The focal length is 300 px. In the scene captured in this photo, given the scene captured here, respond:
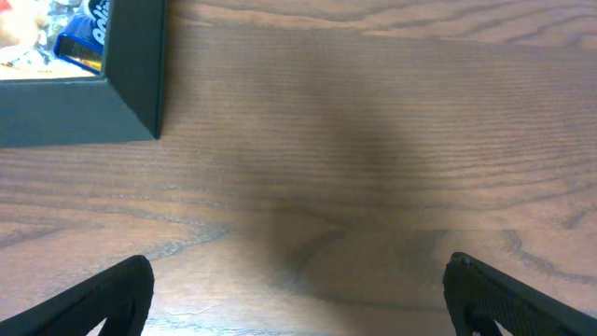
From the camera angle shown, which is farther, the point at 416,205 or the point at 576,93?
the point at 576,93

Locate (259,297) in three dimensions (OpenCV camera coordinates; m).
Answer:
(-0.024, 0.086, 0.199)

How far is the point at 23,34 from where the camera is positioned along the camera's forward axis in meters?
0.195

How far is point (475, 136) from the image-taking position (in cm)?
25.5

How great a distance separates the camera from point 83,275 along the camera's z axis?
0.194 metres

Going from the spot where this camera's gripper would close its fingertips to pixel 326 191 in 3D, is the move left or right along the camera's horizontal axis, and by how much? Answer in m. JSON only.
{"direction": "right", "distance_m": 0.023}

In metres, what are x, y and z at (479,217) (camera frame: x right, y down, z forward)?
(0.142, 0.039, 0.231)

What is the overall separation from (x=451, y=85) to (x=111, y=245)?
30.1cm

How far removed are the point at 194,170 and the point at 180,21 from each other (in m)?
0.143

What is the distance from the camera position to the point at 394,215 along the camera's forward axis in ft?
0.741

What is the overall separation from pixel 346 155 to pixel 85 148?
196 millimetres

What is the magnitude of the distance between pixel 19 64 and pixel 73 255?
0.125 metres

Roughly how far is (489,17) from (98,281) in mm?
380

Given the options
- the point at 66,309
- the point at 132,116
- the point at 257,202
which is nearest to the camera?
the point at 66,309

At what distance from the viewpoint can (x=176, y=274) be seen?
7.83 inches

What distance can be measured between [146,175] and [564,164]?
0.338 meters

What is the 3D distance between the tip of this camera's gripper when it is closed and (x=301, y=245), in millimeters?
120

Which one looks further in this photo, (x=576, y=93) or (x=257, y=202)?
(x=576, y=93)

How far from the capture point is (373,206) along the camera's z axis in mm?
226

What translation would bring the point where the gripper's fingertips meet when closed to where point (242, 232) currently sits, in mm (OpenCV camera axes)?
(-37, 11, 117)

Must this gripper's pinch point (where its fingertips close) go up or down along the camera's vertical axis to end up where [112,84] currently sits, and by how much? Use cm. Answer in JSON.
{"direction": "up", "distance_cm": 7.9}

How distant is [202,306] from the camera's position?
194mm

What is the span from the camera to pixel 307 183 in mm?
228

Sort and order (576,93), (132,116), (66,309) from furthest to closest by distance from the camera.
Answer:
(576,93) > (132,116) > (66,309)

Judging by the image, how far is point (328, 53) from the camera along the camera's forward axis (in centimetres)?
27.0

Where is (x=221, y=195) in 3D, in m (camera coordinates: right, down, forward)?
(-0.054, 0.021, 0.219)

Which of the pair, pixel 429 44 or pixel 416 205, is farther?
pixel 429 44
